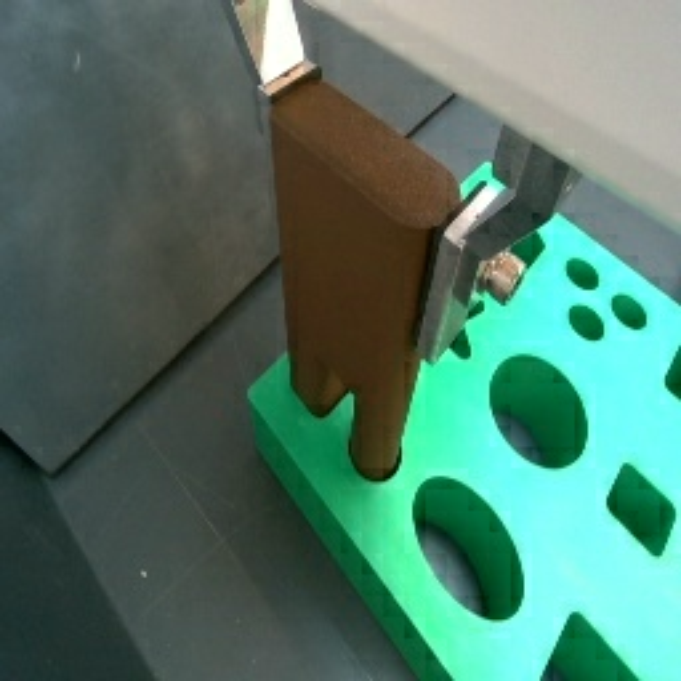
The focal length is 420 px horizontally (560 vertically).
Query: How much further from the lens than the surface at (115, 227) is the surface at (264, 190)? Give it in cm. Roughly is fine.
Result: 6
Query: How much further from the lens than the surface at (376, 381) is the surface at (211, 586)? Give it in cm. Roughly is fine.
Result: 6
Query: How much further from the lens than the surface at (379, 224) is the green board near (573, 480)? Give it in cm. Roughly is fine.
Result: 9
